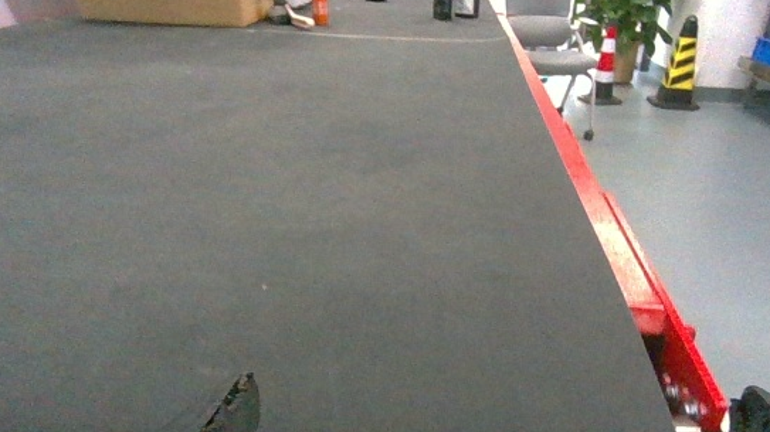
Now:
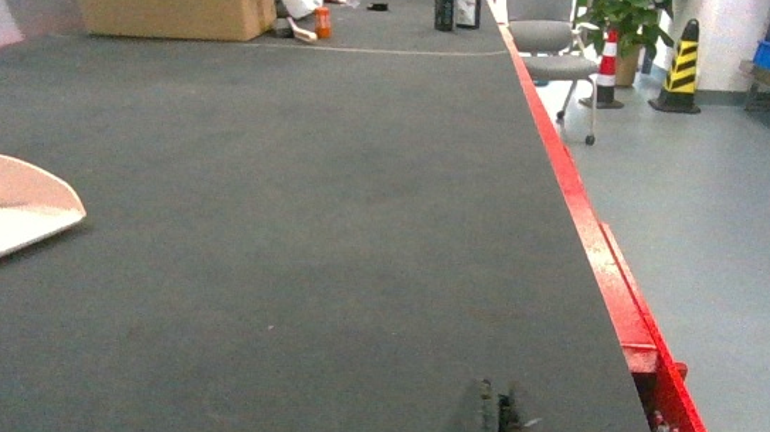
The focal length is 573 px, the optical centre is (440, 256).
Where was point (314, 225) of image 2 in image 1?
[310, 193]
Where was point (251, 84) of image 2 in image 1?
[247, 65]
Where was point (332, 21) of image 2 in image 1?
[330, 9]
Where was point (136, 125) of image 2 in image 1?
[130, 101]
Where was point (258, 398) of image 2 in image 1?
[250, 353]
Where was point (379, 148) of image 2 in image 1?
[377, 123]
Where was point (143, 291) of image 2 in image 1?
[133, 252]
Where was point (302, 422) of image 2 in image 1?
[296, 377]
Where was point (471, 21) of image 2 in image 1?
[470, 11]
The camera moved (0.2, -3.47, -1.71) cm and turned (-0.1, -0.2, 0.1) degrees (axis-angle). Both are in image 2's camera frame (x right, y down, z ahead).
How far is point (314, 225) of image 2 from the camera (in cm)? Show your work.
Same point in image 1: (310, 193)
Lens distortion: small
Without the rotation = (310, 193) rotated by (0.1, 0.2, -0.1) degrees = (312, 192)
Parallax in y = 192 - 225 = -33 px
Pixels from centre = 192 - 256 = -64 px
Depth = (focal length * move down - pixels from centre * move ahead) / parallax = (573 * (-3.47) - (-64) * (-1.71)) / (-33) = (-1988.31 - 109.44) / (-33) = -2097.75 / (-33) = 63.6 cm
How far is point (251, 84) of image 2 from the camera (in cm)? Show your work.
Same point in image 1: (247, 65)
Lens distortion: small
Without the rotation = (247, 65) rotated by (0.1, 0.2, -0.1) degrees = (249, 64)
Parallax in y = 64 - 84 = -20 px
Pixels from centre = 64 - 256 = -192 px
Depth = (focal length * move down - pixels from centre * move ahead) / parallax = (573 * (-3.47) - (-192) * (-1.71)) / (-20) = (-1988.31 - 328.32) / (-20) = -2316.63 / (-20) = 115.8 cm
